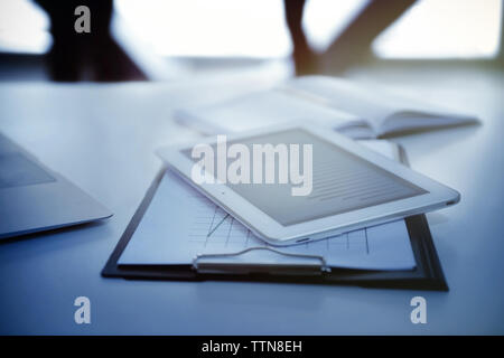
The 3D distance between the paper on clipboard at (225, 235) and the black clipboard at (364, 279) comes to 0.11 m.
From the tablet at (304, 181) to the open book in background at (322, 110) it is 0.22 m.
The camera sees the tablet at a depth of 0.68 m.
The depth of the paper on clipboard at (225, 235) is 0.63 m.
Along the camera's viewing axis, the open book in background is 0.89 m out.
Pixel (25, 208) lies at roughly 0.67 m from the camera.
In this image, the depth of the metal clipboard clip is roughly 0.59 m.
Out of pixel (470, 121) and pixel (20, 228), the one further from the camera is pixel (470, 121).
